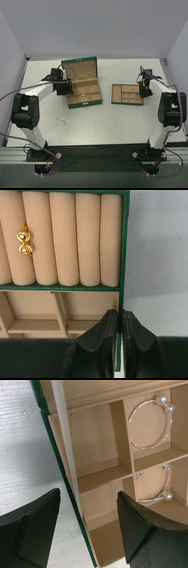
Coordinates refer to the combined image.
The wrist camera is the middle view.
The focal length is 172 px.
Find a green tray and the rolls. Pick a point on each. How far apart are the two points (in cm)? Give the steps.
Green tray: at (125, 244), depth ≈ 12.0 cm
Rolls: at (65, 236), depth ≈ 11.6 cm
Offset in the image plane ≈ 4.2 cm
Depth offset = 12.0 − 11.6 = 0.4 cm
Straight-line distance = √(offset in the image plane² + depth offset²) = √(4.2² + 0.4²) = 4.2 cm
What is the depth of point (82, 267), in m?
0.126
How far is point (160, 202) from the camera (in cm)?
13.7
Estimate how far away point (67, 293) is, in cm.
15.3
